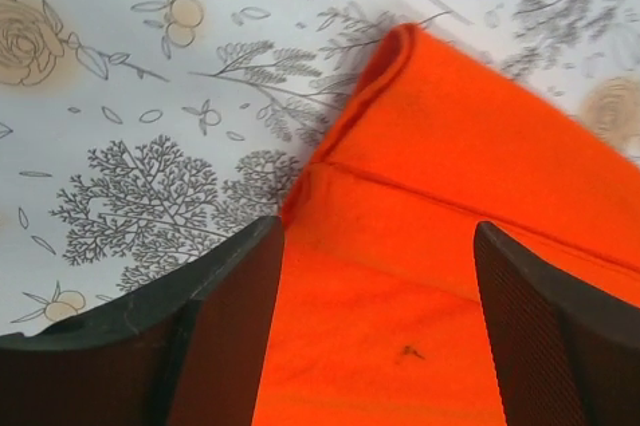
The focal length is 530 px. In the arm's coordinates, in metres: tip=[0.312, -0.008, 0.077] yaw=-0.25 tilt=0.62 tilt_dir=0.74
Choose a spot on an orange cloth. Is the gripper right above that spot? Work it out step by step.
Orange cloth: at (379, 386)
Spot straight below the gripper: (325, 168)
Error right in the picture: about 0.026 m
Error up in the picture: about -0.125 m
Picture right, in the arm's axes = (cos(yaw), sin(yaw)) = (cos(-0.25), sin(-0.25)) = (0.969, -0.247)
Picture up, in the arm's axes = (-sin(yaw), cos(yaw)) = (0.247, 0.969)
Move = error right * picture right + error up * picture up = 0.026 * (0.969, -0.247) + (-0.125) * (0.247, 0.969) = (-0.006, -0.128) m
New position = tip + move = (0.312, -0.008) + (-0.006, -0.128) = (0.306, -0.136) m
Distance to move = sqrt((-0.006)^2 + (-0.128)^2) = 0.128 m
Lined up (within 0.02 m)? 0.128 >= 0.02, so no
